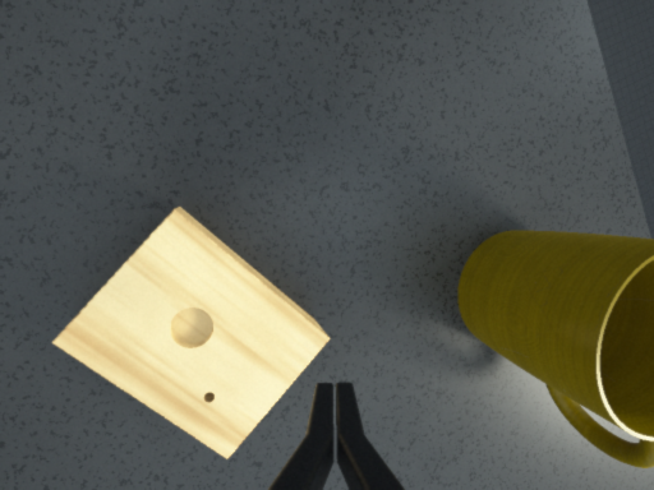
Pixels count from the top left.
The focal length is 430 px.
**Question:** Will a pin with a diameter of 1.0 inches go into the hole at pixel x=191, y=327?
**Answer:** No

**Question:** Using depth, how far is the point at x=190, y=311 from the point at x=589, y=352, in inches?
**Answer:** 5.8 inches

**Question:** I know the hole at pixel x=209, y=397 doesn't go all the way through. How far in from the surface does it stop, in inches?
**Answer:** 0.3 inches

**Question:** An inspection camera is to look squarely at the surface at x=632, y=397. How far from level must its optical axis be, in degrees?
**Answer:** 1°

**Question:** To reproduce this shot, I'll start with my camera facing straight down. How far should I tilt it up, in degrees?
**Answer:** 16°

